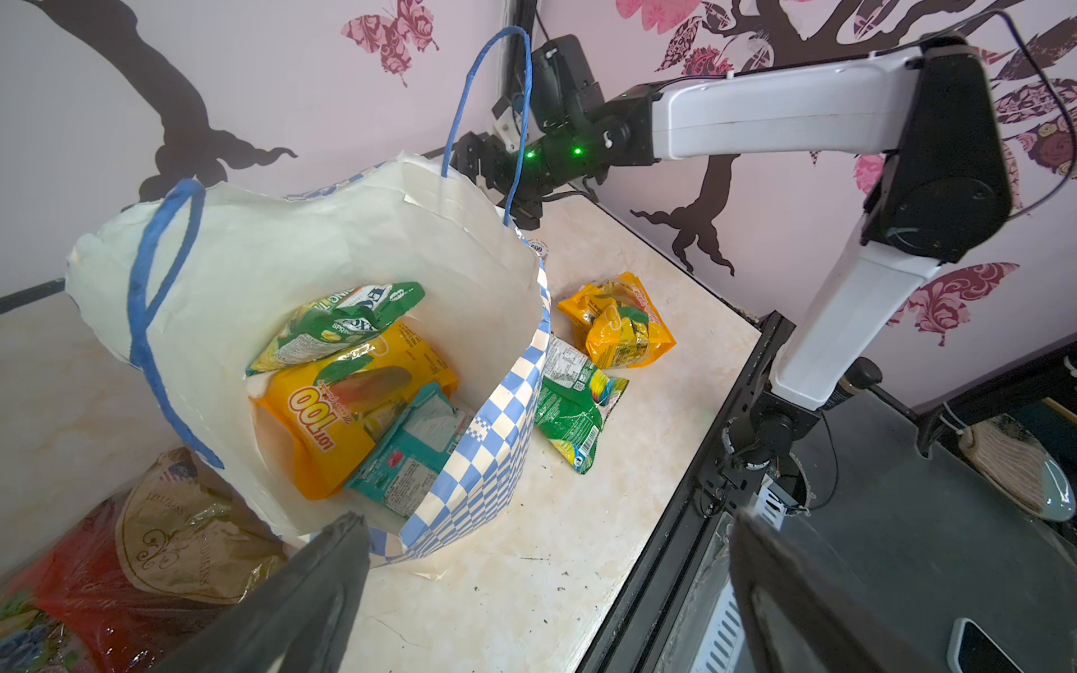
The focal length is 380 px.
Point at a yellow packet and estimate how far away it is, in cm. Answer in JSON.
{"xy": [622, 332], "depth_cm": 53.0}
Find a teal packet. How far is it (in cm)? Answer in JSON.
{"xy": [394, 478], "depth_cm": 40.4}
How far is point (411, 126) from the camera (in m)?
0.769
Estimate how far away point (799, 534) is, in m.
0.506
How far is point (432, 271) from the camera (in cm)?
41.5
